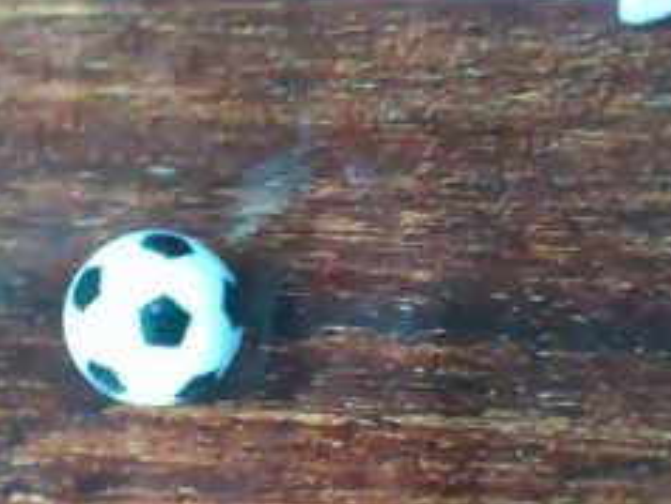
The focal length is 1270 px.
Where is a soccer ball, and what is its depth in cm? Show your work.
Pixel: (150, 313)
Edges: (63, 318), (241, 318)
Apparent size = 241 - 63 = 178 px
True size: about 3.6 cm
Depth = focal length * true size / apparent size = 1270 * 3.6 / 178 = 25.7 cm
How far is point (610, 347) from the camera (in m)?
0.285
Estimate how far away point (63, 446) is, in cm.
28.8
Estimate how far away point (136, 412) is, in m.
0.287
